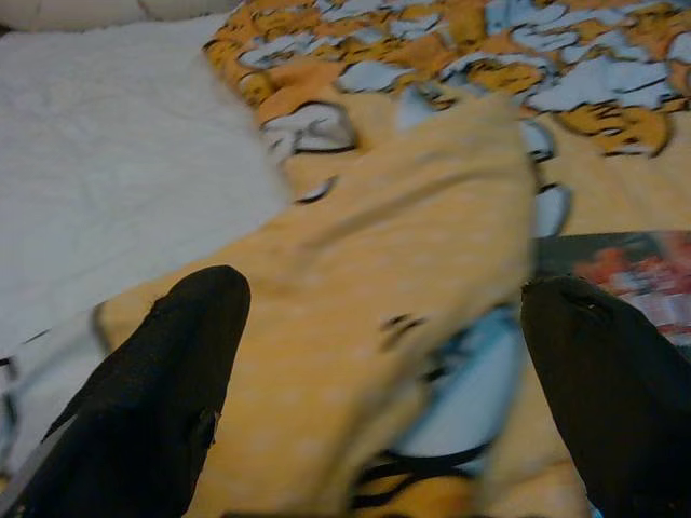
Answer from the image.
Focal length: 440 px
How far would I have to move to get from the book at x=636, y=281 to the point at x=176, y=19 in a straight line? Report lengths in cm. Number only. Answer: 116.5
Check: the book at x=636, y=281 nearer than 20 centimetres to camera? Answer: no
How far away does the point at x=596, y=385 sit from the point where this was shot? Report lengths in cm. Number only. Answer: 7.4
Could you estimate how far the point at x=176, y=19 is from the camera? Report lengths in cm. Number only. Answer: 107.5
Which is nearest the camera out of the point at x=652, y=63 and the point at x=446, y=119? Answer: point at x=446, y=119
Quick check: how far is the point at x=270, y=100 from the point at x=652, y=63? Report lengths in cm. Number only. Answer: 49.5
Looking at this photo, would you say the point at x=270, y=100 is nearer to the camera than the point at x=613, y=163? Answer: no
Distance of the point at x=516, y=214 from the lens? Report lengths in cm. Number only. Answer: 31.0
